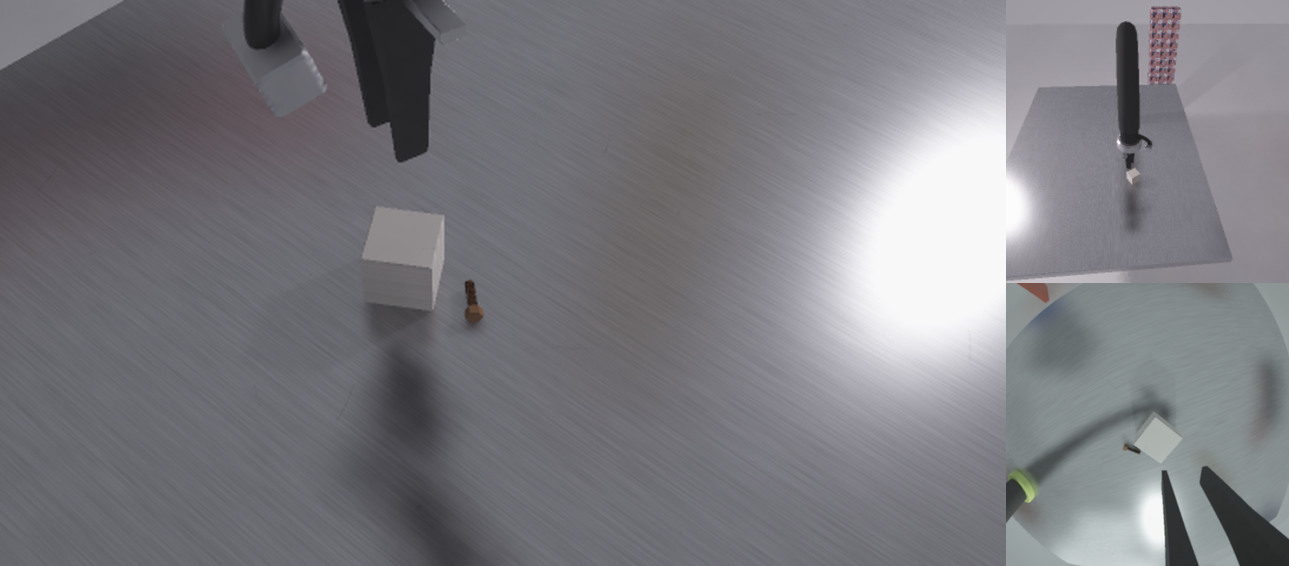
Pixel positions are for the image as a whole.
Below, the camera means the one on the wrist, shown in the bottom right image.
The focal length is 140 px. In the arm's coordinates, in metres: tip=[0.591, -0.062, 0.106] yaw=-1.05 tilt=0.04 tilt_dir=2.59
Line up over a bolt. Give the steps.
Bolt: pixel (1130, 449)
Spot straight below the gripper: (1171, 447)
Offset right in the picture ≈ -0.051 m
Offset up in the picture ≈ -0.015 m
Picture right, in the arm's axes = (cos(yaw), sin(yaw)) = (cos(-1.05), sin(-1.05)) = (0.498, -0.867)
Picture up, in the arm's axes = (-sin(yaw), cos(yaw)) = (0.867, 0.498)
Move = offset right · picture right + offset up · picture up = -0.051 · (0.498, -0.867) + (-0.015) · (0.867, 0.498) = (-0.038, 0.037) m
New position = tip + move = (0.591, -0.062) + (-0.038, 0.037) = (0.553, -0.025) m
Distance to move = √((-0.038)² + 0.037²) = 0.053 m
Lined up already (within 0.02 m)? 0.053 ≥ 0.02, so no
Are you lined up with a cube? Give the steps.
Cube: pixel (1157, 437)
Spot straight below the gripper: (1171, 447)
Offset right in the picture ≈ -0.016 m
Offset up in the picture ≈ 0.012 m
Picture right, in the arm's axes = (cos(yaw), sin(yaw)) = (cos(-1.05), sin(-1.05)) = (0.498, -0.867)
Picture up, in the arm's axes = (-sin(yaw), cos(yaw)) = (0.867, 0.498)
Move = offset right · picture right + offset up · picture up = -0.016 · (0.498, -0.867) + 0.012 · (0.867, 0.498) = (0.002, 0.020) m
New position = tip + move = (0.591, -0.062) + (0.002, 0.020) = (0.593, -0.042) m
Distance to move = √(0.002² + 0.020²) = 0.02010 m
Lined up (within 0.02 m)? 0.02010 ≥ 0.02, so no
